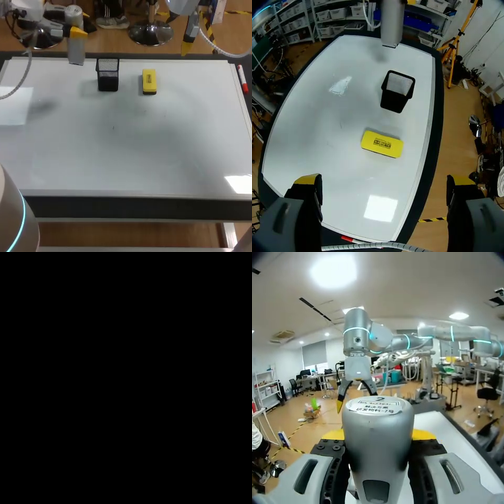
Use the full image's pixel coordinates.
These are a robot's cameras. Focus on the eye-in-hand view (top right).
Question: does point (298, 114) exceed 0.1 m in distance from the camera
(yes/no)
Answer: Yes

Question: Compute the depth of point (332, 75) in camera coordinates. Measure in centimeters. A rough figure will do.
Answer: Around 39 cm.

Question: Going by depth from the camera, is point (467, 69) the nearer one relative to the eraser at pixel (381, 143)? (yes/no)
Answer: No

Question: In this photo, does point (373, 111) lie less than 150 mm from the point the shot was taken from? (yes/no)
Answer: No

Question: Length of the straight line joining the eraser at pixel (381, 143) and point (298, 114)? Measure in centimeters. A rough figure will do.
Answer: Just about 32 cm.

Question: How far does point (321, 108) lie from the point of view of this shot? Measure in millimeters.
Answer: It's roughly 340 mm from the lens.

